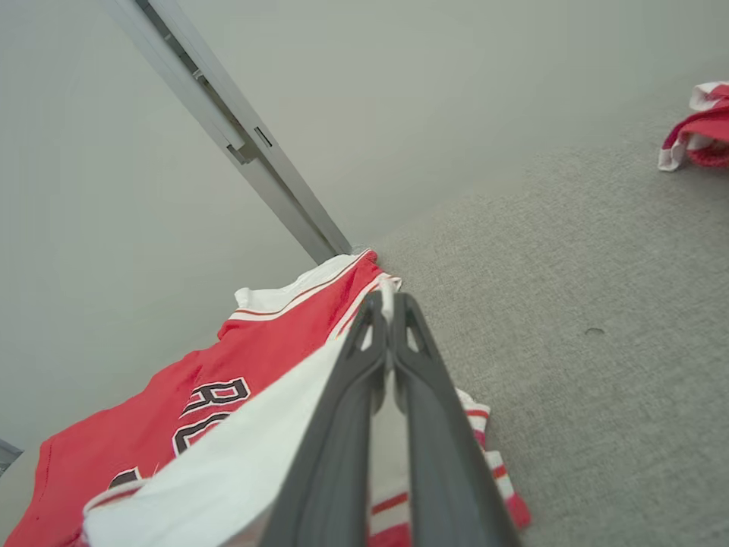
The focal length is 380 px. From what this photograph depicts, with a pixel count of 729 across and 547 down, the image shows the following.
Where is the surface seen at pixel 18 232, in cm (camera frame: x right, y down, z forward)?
(-59.8, -7.2, 63.8)

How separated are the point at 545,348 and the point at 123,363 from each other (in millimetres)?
890

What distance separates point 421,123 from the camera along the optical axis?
0.597 m

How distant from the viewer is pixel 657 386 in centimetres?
14.0

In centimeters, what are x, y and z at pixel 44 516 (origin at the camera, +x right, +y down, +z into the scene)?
(-26.3, 20.0, 29.9)

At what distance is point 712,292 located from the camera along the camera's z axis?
0.154m

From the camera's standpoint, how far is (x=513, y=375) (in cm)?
17.6

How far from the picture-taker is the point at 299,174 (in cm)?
63.2

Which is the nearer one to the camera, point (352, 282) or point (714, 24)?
point (352, 282)

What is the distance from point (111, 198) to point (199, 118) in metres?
0.210

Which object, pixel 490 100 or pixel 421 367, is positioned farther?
pixel 490 100

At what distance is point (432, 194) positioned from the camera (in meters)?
0.655

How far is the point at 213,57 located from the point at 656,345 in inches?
24.37

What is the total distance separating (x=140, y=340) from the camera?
780 mm

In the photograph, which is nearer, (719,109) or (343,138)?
(719,109)

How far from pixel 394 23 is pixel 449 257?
428 mm

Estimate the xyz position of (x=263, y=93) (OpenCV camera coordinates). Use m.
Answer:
(-0.155, -0.275, 0.567)

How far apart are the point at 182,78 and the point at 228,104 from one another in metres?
0.069

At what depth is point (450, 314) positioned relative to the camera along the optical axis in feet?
0.750

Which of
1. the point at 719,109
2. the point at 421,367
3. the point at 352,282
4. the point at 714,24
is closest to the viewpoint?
the point at 421,367

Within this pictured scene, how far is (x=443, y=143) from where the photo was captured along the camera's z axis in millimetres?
614

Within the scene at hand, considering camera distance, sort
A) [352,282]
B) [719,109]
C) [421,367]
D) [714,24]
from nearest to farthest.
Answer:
[421,367] < [719,109] < [352,282] < [714,24]

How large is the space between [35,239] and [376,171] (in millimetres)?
607
